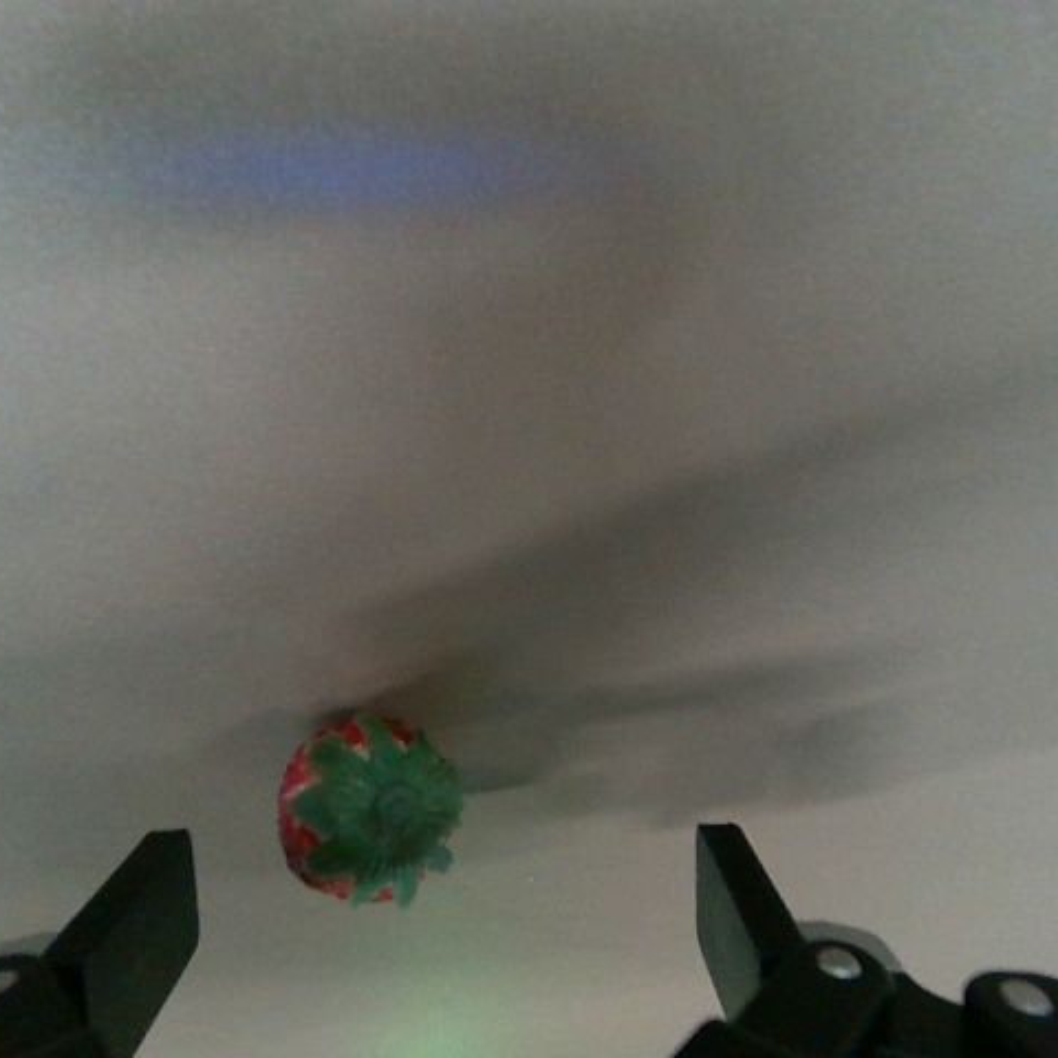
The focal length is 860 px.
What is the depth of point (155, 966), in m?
0.132
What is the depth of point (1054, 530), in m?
0.127
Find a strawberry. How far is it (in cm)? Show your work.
Position in the image: (369, 799)
Edge pixels: (351, 902), (384, 720)
Span in pixels = √((384 - 351)² + (902 - 720)²) = 185 px
True span ≈ 3.1 cm
Depth = focal length × true span / span in pixels = 860 × 3.1 / 185 = 14.4 cm
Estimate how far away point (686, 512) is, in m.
0.132
